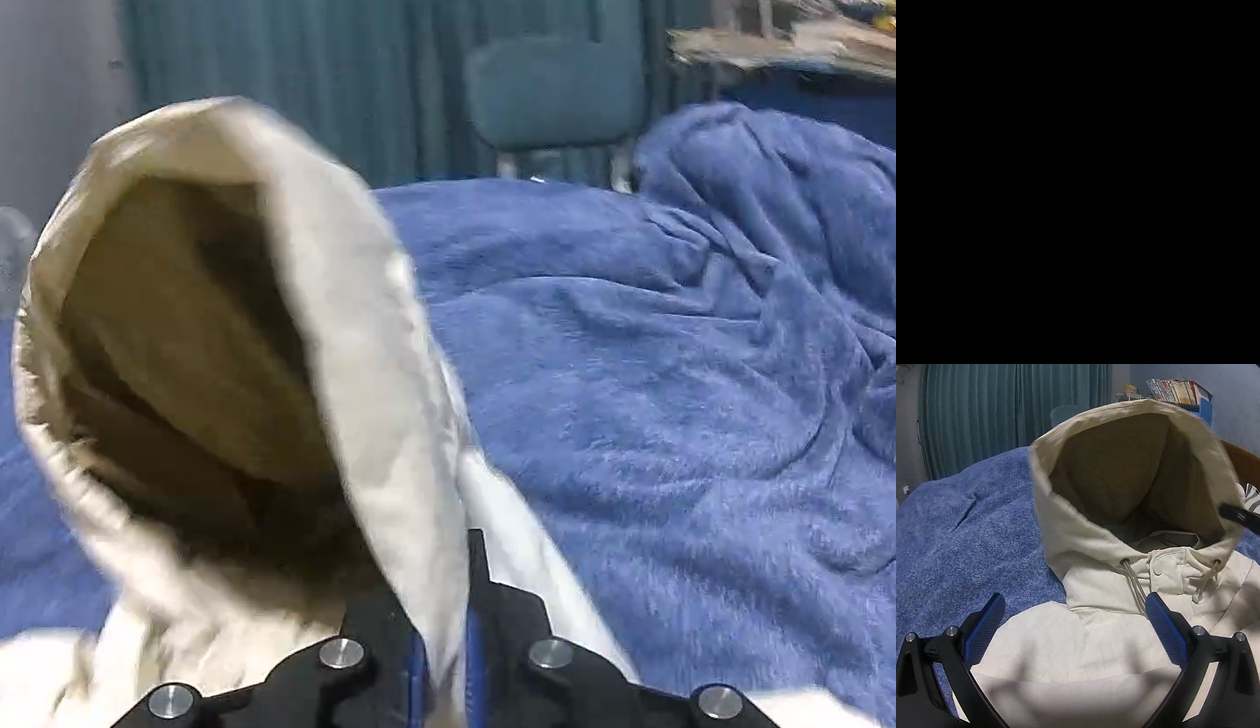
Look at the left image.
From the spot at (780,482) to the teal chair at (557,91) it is 38.3 inches.
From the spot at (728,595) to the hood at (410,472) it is 8.1 inches.
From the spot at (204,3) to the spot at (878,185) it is 88.6 inches.
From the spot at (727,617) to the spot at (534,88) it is 41.6 inches.
